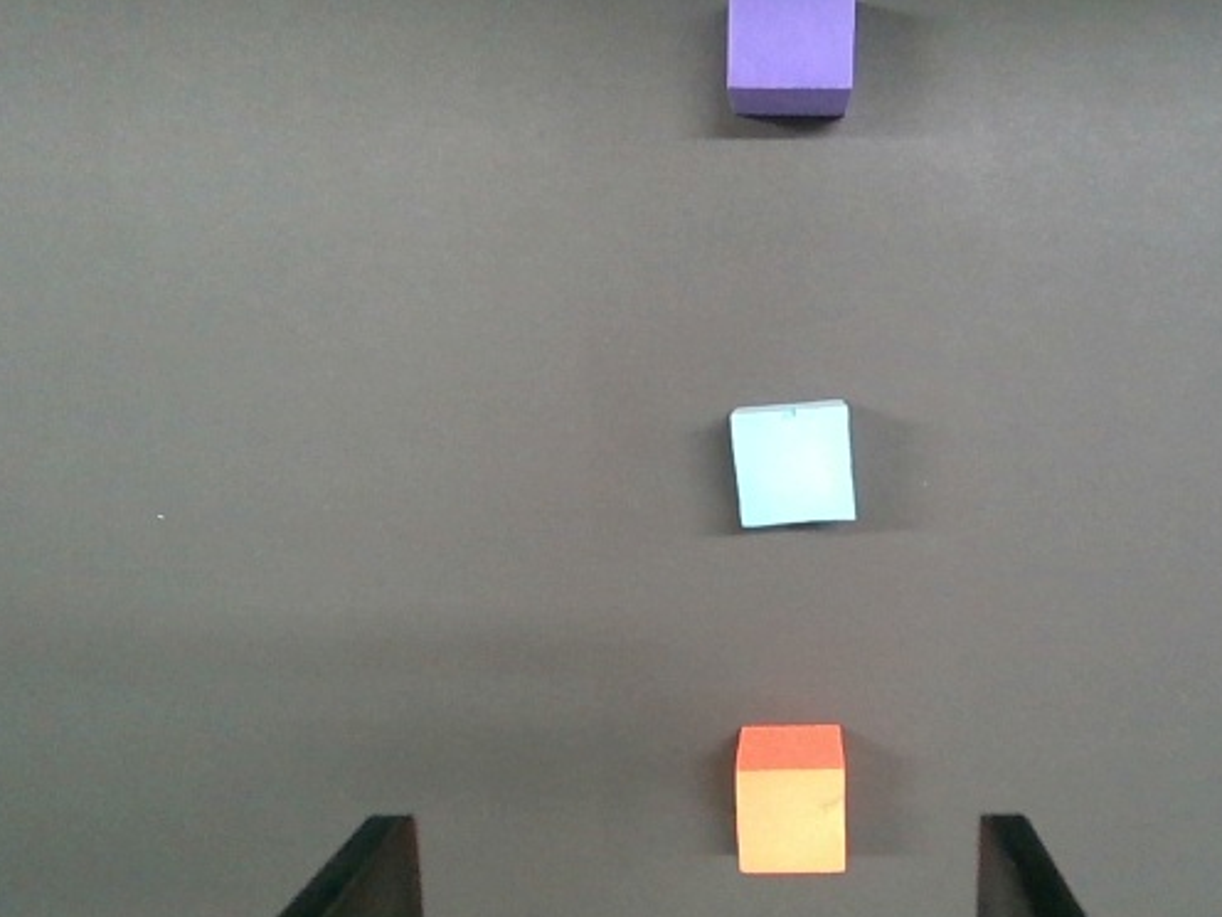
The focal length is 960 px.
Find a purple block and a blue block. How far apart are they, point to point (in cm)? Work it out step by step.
Purple block: pixel (794, 35), depth ~ 45.8 cm
Blue block: pixel (794, 462), depth ~ 49.1 cm
Difference in the image plane ~ 20.4 cm
Depth difference = 49.1 - 45.8 = 3.3 cm
Total distance = sqrt(difference in the image plane**2 + depth difference**2) = sqrt(20.4**2 + 3.3**2) = 20.7 cm
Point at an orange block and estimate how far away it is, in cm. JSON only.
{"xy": [794, 794], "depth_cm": 52.7}
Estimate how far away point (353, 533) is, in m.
0.578
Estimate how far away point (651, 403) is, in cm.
55.5
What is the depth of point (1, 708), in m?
0.611
